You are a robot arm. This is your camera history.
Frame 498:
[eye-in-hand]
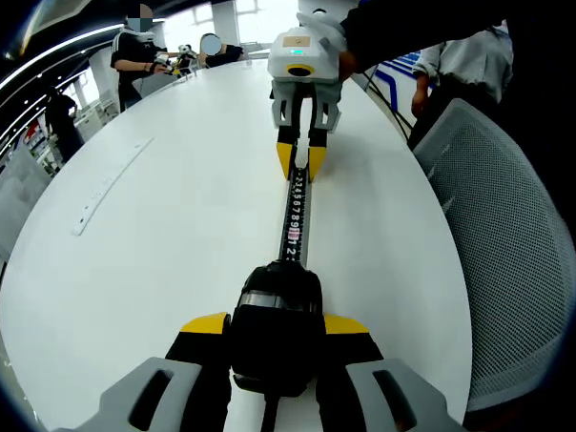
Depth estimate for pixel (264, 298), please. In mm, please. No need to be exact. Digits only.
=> 84
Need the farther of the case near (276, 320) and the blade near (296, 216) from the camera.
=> blade
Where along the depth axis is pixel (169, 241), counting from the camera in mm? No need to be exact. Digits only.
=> 203
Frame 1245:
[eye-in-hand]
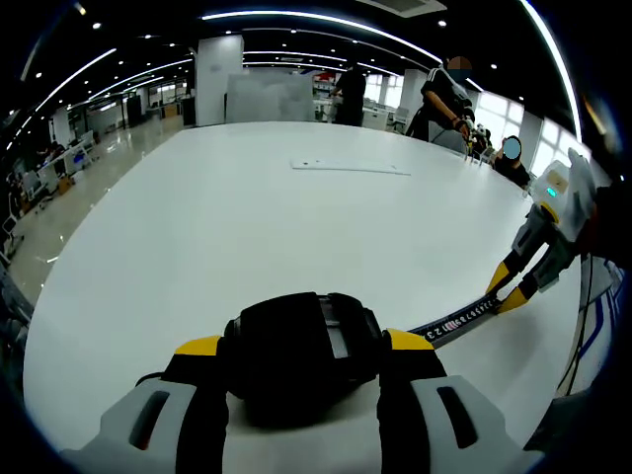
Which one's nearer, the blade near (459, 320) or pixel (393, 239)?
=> blade near (459, 320)
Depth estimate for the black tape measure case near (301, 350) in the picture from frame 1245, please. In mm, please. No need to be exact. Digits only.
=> 69
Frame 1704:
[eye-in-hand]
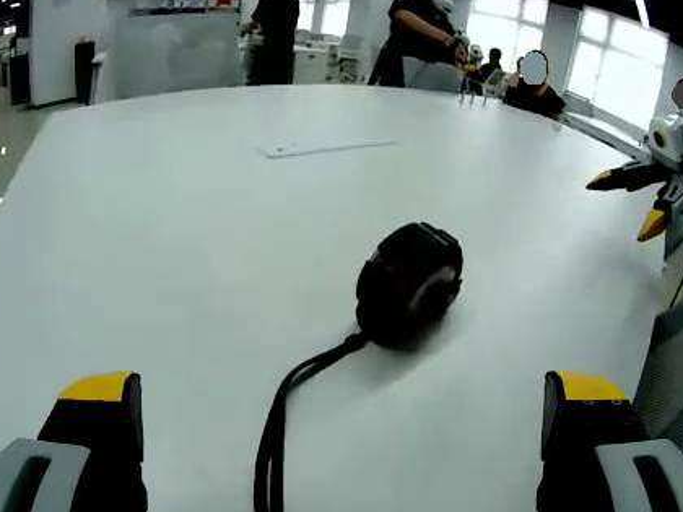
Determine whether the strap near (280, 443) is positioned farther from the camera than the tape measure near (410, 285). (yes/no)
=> No.
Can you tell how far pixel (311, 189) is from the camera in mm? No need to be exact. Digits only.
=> 457
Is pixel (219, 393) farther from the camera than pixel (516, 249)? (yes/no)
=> No.
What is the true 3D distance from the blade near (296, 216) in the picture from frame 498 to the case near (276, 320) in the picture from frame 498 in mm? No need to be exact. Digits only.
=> 147
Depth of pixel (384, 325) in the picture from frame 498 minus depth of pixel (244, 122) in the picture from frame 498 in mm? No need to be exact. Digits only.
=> -246
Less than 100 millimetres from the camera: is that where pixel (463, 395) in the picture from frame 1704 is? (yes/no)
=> No.
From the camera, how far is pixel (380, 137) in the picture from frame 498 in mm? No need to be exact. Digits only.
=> 355
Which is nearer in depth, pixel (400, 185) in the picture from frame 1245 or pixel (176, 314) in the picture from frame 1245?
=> pixel (176, 314) in the picture from frame 1245
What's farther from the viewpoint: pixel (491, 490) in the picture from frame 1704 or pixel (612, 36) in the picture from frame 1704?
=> pixel (612, 36) in the picture from frame 1704
